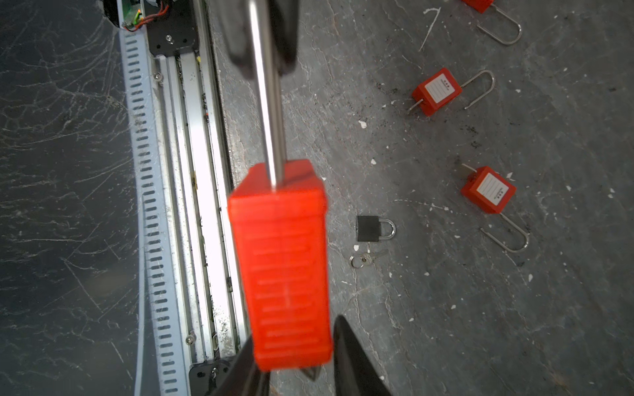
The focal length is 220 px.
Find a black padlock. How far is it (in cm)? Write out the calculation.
Pixel: (368, 223)
Edge pixels: (356, 228), (396, 228)
Size in pixels = 396 − 356 = 40 px
Physical size ≈ 5.6 cm
Distance from the camera = focal length × physical size / size in pixels = 220 × 5.6 / 40 = 30.8 cm
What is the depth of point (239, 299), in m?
0.30
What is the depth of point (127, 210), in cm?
31.6
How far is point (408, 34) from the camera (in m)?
0.32
